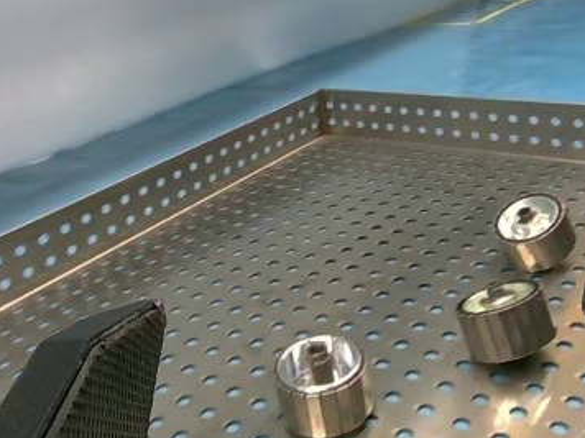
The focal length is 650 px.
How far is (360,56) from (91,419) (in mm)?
760

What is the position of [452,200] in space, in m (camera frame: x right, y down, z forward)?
(0.100, -0.011, 0.400)

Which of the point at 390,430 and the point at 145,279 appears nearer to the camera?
the point at 390,430

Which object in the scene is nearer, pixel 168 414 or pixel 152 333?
pixel 152 333

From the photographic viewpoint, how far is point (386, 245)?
369 millimetres

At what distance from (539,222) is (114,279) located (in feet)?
0.779

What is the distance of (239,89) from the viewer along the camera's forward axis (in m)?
0.749

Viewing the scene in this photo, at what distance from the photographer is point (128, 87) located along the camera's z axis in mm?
680

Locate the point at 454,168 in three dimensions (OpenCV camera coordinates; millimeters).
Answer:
(112, -35, 445)

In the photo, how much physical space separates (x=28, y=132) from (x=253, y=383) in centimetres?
43.1

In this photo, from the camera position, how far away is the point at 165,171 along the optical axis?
46.6 centimetres

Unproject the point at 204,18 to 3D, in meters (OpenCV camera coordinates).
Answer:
(-0.098, -0.226, 0.735)

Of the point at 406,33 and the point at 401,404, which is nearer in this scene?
the point at 401,404

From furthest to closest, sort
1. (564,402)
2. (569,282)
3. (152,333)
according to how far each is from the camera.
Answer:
(569,282) → (564,402) → (152,333)

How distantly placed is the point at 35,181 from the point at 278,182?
23.0 centimetres

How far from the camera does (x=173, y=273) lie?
1.223 ft

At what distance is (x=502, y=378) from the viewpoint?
0.257 m

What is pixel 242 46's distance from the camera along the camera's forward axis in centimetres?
79.0

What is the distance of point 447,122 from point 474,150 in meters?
0.031

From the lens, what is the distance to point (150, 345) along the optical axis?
0.099 metres

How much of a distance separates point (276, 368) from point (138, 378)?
17.2 cm

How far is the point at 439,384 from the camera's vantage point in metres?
0.260

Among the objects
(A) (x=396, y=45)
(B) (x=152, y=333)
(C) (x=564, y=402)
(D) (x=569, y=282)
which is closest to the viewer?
(B) (x=152, y=333)
